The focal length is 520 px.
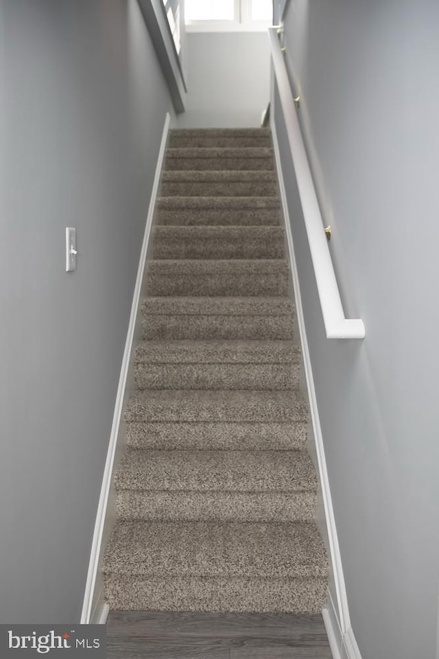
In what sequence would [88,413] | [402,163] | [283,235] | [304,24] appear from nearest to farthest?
[402,163] → [88,413] → [304,24] → [283,235]

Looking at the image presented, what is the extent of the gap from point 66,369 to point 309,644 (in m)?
1.24

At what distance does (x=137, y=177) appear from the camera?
279 cm

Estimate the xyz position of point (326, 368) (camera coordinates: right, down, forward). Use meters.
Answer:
(0.41, 0.15, 1.99)

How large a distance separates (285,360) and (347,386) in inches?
34.1

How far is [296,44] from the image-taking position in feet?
9.24

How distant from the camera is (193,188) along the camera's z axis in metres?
3.72

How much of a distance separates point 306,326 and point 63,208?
1.36 meters

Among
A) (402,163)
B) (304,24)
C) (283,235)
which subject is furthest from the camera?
(283,235)

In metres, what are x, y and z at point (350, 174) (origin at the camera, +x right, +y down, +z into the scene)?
(0.41, -0.48, 1.61)

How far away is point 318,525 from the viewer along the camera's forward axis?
2.04 meters

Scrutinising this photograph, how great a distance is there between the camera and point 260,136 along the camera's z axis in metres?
4.35

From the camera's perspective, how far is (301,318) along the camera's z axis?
8.52 ft

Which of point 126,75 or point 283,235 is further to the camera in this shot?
point 283,235

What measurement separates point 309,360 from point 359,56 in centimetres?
125

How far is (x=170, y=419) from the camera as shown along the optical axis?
2285 mm

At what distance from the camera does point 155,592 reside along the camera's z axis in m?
1.90

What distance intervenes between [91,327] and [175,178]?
7.17 feet

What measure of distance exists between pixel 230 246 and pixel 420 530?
2336 mm

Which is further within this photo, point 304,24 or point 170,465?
point 304,24

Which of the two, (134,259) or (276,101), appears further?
(276,101)

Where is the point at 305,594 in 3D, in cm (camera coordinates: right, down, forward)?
(31, 96, 188)

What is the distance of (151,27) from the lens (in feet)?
9.97
